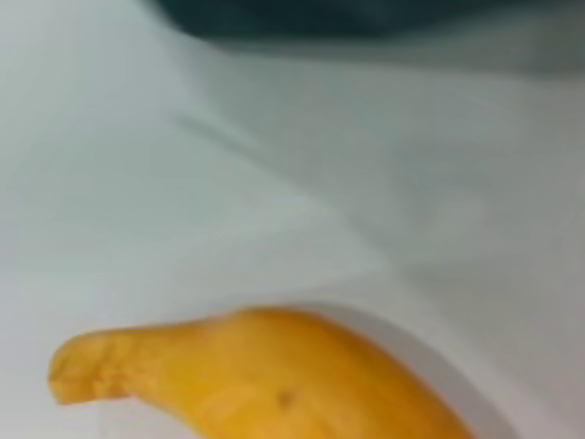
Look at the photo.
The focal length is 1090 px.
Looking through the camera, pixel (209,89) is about twenty-five centimetres away.
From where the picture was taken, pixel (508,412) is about twenty-three centimetres away.
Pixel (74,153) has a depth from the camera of twenty-five centimetres.
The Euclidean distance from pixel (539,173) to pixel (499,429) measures five centimetres.
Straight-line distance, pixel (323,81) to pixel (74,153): six centimetres.
